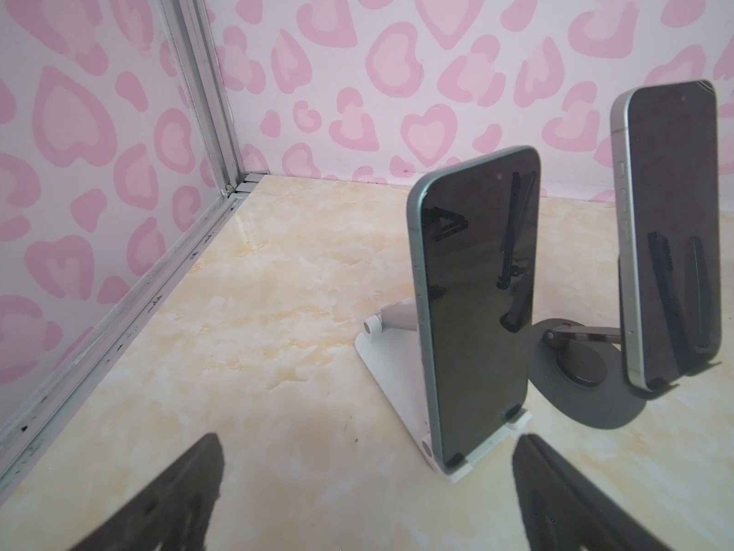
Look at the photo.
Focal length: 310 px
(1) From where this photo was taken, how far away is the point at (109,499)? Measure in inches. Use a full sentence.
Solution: The point at (109,499) lies at roughly 6.8 inches from the camera.
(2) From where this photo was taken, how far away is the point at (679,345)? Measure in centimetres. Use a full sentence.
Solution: Relative to the camera, the point at (679,345) sits at a depth of 16.9 centimetres.
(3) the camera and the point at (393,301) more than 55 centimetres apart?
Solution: nope
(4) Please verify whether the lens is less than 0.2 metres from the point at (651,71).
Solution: nope
